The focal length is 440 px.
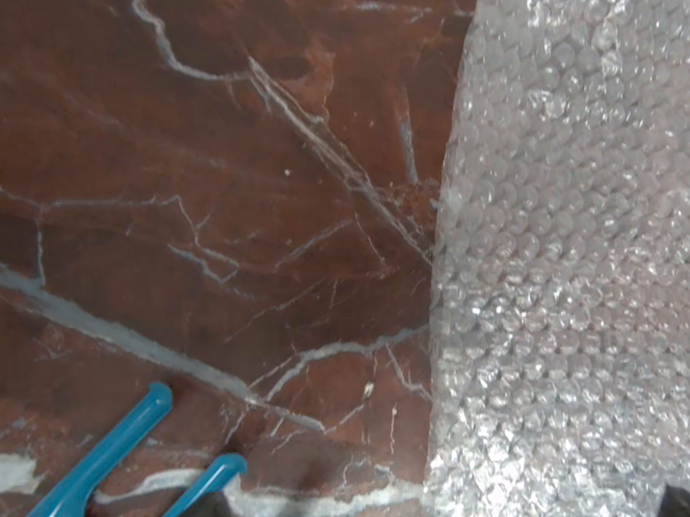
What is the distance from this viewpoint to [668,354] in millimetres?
167

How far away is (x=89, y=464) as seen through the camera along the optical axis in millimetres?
165

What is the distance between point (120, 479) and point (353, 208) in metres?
0.120

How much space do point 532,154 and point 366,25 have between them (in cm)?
8.3

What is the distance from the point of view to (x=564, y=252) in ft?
0.563

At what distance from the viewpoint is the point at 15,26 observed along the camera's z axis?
0.181 m

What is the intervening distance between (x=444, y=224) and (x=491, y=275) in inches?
1.10

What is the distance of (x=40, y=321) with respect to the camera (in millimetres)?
175

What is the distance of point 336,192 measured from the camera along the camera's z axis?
0.175m

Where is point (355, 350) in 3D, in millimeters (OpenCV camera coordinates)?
(6, 33, 171)

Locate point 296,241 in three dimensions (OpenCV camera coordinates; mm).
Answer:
(-17, -6, 174)

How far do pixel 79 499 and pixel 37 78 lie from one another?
135 millimetres

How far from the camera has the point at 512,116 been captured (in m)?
0.175

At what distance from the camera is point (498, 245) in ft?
0.563

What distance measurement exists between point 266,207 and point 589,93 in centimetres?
14.4

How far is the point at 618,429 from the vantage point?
16.6cm

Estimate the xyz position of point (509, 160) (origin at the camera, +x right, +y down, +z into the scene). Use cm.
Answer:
(6.9, -3.9, 17.4)
